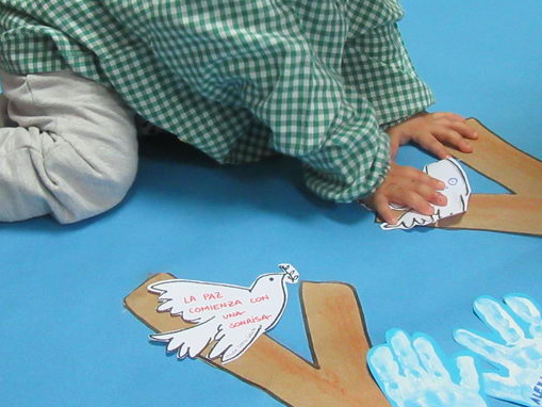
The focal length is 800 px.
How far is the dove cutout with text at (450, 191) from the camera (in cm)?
71.6
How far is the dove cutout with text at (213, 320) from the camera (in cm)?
61.5
